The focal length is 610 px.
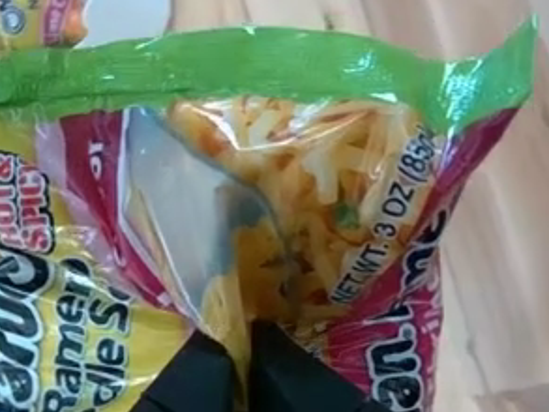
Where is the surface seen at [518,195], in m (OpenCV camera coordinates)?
(0.118, -0.004, 0.321)

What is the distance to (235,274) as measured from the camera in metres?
0.097

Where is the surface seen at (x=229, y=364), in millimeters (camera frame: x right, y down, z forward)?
(-7, 23, 86)

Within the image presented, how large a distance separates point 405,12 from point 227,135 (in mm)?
299

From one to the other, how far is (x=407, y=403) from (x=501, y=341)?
0.757 ft

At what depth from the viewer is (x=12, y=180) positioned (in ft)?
0.350

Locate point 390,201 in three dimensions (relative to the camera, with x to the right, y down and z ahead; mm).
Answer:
(18, -1, 99)

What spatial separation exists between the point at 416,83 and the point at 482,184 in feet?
0.796

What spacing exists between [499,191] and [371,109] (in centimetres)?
24.7

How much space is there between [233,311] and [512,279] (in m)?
0.255

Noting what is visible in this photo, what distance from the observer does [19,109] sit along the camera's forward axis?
10.2cm

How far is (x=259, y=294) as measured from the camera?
0.333 feet

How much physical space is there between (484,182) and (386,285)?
0.245 meters

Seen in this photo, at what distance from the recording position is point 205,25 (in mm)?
465

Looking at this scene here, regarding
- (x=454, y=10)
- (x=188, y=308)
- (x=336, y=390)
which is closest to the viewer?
(x=336, y=390)

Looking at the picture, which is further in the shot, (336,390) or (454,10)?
(454,10)

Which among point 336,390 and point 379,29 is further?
point 379,29

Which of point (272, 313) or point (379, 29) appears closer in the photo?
point (272, 313)

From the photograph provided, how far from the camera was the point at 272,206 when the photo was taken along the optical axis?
9.7 cm

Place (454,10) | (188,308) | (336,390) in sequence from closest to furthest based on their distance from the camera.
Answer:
(336,390), (188,308), (454,10)

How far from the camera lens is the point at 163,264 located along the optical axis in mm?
101

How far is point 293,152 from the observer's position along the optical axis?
9.6 centimetres

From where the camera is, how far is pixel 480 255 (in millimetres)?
329
